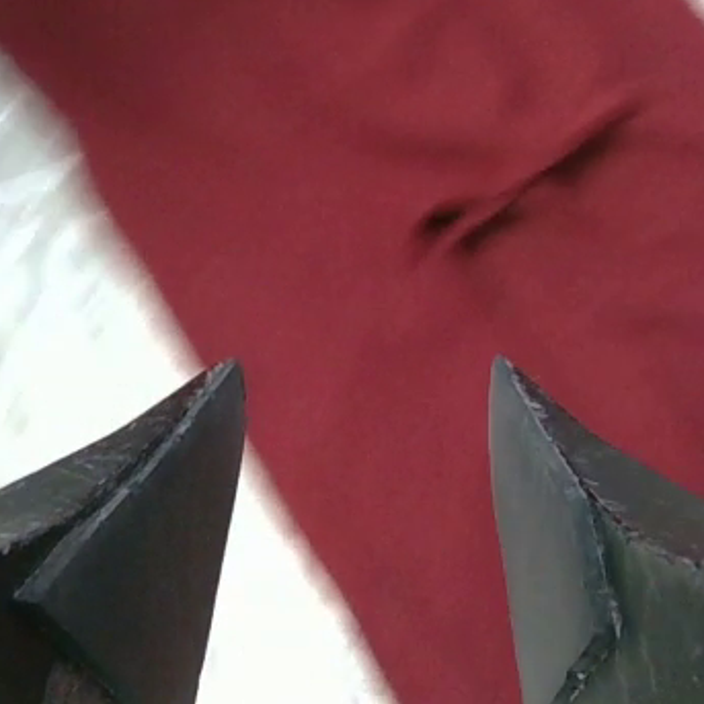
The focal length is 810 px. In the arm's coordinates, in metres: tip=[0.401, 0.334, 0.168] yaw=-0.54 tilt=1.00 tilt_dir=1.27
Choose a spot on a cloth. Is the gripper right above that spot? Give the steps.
Cloth: pixel (409, 130)
Where the gripper would land: (528, 366)
Error right in the picture ~ -0.044 m
Error up in the picture ~ 0.089 m
Picture right, in the arm's axes = (cos(yaw), sin(yaw)) = (cos(-0.54), sin(-0.54)) = (0.858, -0.514)
Picture up, in the arm's axes = (-sin(yaw), cos(yaw)) = (0.514, 0.858)
Move = error right * picture right + error up * picture up = -0.044 * (0.858, -0.514) + 0.089 * (0.514, 0.858) = (0.008, 0.099) m
Target = tip + move = (0.401, 0.334) + (0.008, 0.099) = (0.409, 0.433) m
Length of the move = sqrt(0.008**2 + 0.099**2) = 0.099 m
Lined up (within 0.02 m)? 0.099 >= 0.02, so no
